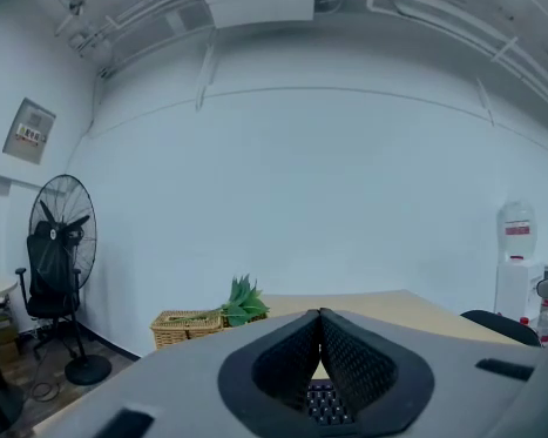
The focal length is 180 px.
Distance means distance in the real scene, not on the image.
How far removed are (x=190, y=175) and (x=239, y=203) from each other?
0.411 metres

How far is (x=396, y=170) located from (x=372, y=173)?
6.33 inches

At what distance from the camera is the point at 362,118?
0.970 metres

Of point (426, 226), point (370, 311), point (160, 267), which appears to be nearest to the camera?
point (370, 311)

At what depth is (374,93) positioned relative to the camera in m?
0.971

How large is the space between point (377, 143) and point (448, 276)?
981 millimetres

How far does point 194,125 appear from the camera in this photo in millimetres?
1188

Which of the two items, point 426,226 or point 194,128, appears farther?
point 194,128

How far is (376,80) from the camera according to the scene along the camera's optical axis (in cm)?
98.0

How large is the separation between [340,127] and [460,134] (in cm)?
98.4

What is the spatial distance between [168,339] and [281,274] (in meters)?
0.666

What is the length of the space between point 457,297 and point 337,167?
3.868ft

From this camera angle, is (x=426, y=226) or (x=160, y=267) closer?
(x=426, y=226)

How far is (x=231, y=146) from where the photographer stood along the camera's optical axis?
1.106 m

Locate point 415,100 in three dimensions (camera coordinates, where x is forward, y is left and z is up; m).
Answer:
(0.905, -1.007, 0.910)

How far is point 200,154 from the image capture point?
45.06 inches

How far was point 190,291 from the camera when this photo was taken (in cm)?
105.1

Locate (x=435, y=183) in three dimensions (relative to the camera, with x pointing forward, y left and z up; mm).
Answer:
(831, -1018, 236)

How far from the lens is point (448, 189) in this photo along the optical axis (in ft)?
2.643

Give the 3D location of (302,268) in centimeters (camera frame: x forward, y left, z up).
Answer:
(94.0, -14.9, -27.1)

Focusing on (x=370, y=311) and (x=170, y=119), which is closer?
(x=370, y=311)

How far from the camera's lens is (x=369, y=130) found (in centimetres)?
95.2

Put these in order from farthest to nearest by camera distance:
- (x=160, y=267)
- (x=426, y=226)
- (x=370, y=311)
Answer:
(x=160, y=267)
(x=426, y=226)
(x=370, y=311)
